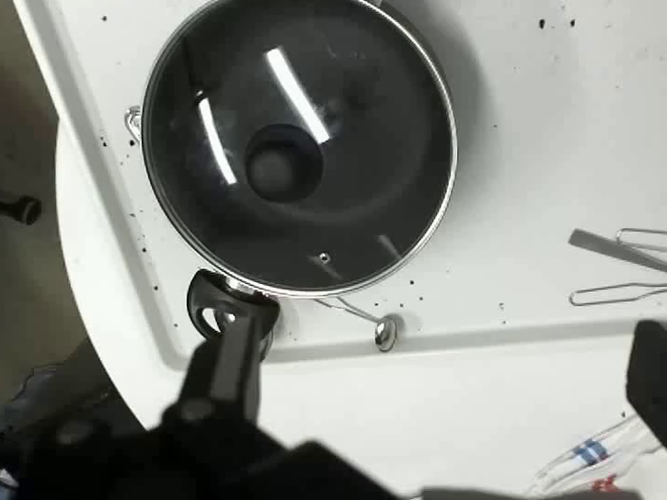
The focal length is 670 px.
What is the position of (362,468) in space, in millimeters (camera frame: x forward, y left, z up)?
(797, -35, -260)

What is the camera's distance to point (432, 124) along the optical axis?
0.561 m

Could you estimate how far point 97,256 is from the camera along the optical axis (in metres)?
0.737

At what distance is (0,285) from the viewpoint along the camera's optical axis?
5.728 feet

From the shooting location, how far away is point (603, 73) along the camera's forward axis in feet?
1.827

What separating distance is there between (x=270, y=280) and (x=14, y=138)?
3.891 feet

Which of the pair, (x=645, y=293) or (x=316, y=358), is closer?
(x=645, y=293)

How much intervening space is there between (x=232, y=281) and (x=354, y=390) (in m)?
0.202

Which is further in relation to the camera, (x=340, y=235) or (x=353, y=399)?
(x=353, y=399)

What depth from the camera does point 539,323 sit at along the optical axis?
66.9 cm

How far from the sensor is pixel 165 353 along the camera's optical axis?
76.2 cm

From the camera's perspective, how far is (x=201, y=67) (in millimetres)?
580

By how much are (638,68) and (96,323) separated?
615 mm

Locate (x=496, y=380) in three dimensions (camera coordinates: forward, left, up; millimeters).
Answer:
(705, -169, -136)

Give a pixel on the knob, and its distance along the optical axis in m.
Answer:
(277,164), 0.470 m

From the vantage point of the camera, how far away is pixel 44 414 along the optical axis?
1487 millimetres

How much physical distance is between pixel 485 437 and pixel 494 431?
0.013 meters

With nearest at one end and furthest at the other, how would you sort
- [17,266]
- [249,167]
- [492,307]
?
[249,167]
[492,307]
[17,266]
